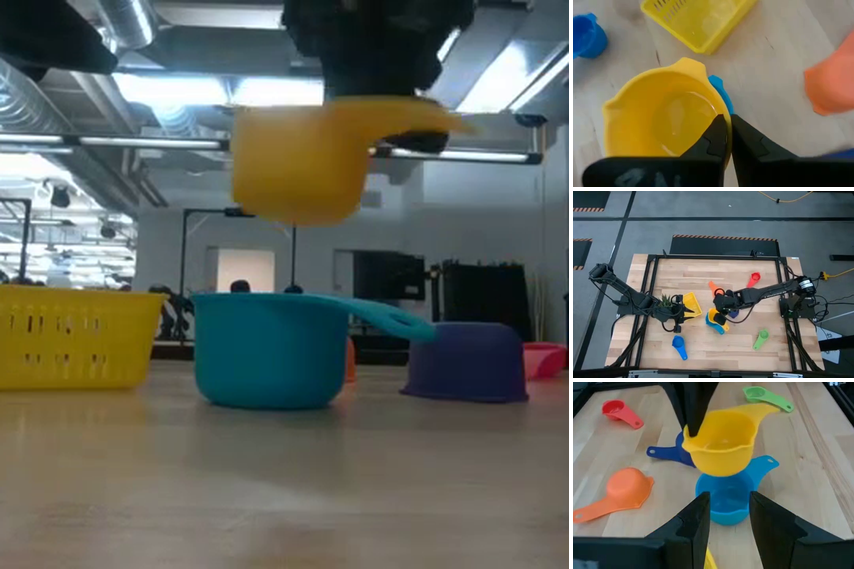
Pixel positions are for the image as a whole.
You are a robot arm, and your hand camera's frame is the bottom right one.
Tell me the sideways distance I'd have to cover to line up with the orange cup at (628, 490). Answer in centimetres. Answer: 14.8 cm left
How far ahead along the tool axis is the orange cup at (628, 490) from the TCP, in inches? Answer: approx. 7.2 in
